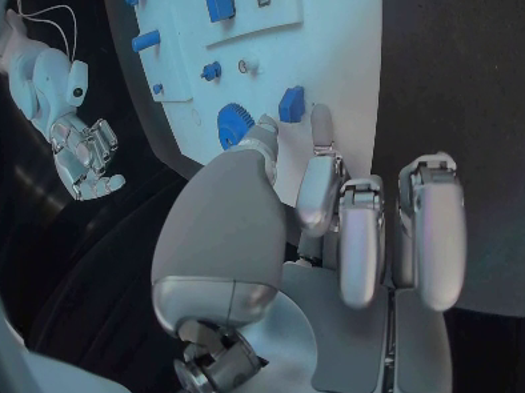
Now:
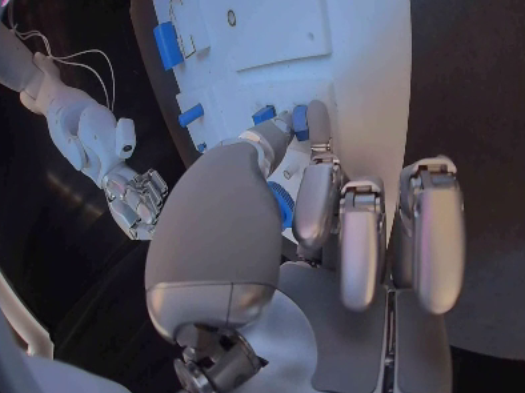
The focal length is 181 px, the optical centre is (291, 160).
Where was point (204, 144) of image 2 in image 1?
[160, 85]
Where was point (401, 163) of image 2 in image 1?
[385, 9]
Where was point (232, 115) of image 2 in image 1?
[188, 29]
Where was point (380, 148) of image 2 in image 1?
out of view
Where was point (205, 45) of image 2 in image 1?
out of view
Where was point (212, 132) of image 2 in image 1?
[168, 63]
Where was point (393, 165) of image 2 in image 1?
[375, 15]
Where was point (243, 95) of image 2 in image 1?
out of view
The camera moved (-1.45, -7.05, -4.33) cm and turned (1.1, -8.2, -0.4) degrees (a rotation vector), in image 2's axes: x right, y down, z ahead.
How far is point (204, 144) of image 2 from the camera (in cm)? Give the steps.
Match in image 1: (160, 85)
Lens distortion: too large to triangulate
Estimated depth ≈ 30.9 cm
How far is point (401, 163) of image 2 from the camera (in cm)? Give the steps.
Match in image 1: (385, 9)
Lens distortion: too large to triangulate
Estimated depth ≈ 11.9 cm
